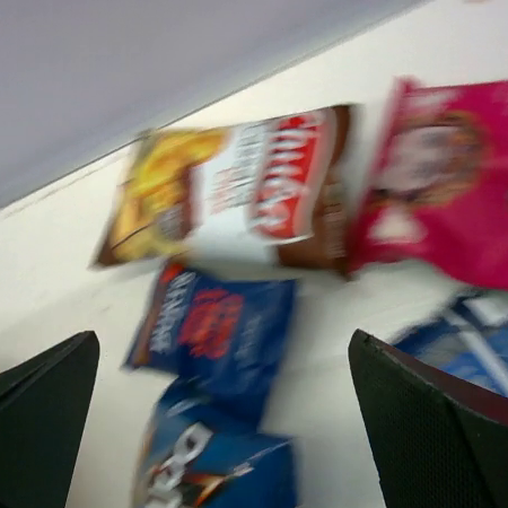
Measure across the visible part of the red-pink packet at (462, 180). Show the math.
Actual size ≈ 15.5 cm
Edge pixels: (462, 86), (462, 280)
Size in the image = 280 - 86 = 194 px
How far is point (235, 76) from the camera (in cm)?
54.7
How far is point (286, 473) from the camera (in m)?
0.276
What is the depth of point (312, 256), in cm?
36.5
